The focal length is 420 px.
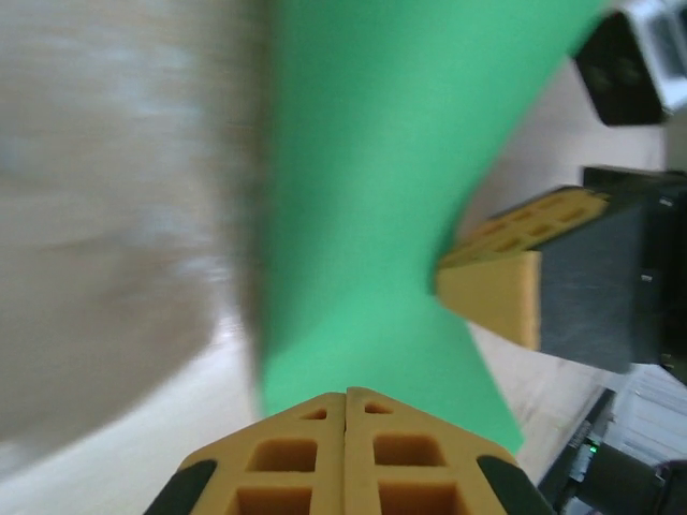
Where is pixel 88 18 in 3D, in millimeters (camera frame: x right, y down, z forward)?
(-42, -40, 69)

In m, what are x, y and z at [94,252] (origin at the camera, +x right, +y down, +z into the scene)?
(-0.046, 0.000, 0.079)

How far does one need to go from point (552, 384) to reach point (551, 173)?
18.6 centimetres

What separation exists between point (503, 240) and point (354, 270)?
5.9 cm

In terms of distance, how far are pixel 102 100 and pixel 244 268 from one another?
47mm

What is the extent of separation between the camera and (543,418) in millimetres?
332

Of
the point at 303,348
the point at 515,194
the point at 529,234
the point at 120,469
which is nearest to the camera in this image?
the point at 120,469

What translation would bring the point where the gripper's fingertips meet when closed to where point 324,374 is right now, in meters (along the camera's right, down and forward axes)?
(-0.005, 0.004, 0.040)

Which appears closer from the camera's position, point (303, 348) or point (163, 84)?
point (163, 84)

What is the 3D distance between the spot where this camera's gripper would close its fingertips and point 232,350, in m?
0.032

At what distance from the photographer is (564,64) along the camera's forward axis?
7.80 inches

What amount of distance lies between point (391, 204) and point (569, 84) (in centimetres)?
14.2

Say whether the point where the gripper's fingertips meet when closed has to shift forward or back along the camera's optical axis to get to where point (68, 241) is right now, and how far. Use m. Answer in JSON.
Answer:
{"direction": "back", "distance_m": 0.018}

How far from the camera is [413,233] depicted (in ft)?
0.481

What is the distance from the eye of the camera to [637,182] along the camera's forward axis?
5.67 inches

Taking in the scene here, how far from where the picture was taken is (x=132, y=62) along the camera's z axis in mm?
75

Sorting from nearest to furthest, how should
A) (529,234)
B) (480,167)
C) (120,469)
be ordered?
(120,469) → (529,234) → (480,167)

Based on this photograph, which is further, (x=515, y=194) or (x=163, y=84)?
(x=515, y=194)

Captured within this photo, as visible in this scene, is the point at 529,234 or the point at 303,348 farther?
the point at 529,234

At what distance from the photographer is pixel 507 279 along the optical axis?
138 millimetres

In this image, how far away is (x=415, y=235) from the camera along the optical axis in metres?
0.148

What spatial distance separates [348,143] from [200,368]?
70 mm

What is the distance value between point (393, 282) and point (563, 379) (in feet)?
0.890

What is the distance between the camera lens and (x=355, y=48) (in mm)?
109

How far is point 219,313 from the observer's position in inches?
4.00

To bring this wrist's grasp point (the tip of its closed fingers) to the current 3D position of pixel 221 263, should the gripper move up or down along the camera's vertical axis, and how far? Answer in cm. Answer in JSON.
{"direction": "up", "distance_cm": 3.2}

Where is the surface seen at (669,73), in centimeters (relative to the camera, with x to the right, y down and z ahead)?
(10.3, -5.7, 12.9)
